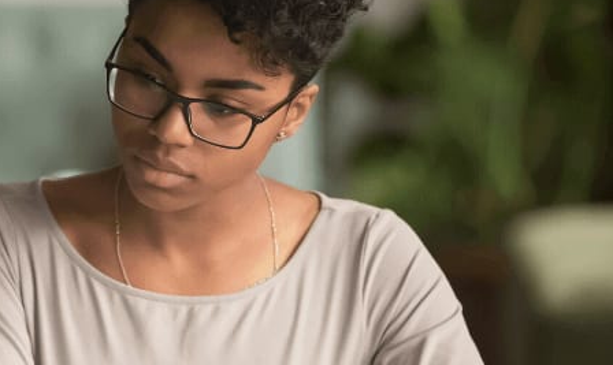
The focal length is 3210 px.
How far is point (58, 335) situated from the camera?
317 cm

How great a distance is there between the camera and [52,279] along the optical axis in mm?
3195

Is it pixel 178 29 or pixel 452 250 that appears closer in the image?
pixel 178 29

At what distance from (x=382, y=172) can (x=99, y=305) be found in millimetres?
6703

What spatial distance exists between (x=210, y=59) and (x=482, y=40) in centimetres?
715

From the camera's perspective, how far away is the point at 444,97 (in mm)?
9727

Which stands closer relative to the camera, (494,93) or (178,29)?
(178,29)

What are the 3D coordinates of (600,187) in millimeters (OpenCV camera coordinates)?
(947, 18, 10383)

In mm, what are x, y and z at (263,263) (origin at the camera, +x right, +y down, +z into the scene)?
(-44, 82, 3263)

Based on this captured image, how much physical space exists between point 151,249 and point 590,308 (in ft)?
10.6

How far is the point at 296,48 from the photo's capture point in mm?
2847

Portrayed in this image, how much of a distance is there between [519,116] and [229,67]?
721cm

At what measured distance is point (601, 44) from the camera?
9832 mm

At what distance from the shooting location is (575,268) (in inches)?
262

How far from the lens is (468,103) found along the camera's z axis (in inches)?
381

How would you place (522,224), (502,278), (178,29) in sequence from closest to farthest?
(178,29) → (522,224) → (502,278)

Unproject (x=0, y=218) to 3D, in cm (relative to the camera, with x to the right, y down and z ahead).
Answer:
(-30, 4, 319)

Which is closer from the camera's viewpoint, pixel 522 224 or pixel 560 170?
pixel 522 224

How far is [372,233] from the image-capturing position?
327 centimetres

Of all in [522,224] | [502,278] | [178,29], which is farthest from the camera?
[502,278]

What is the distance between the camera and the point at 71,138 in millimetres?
9804

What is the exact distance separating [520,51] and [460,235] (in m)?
0.60

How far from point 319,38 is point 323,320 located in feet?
1.43
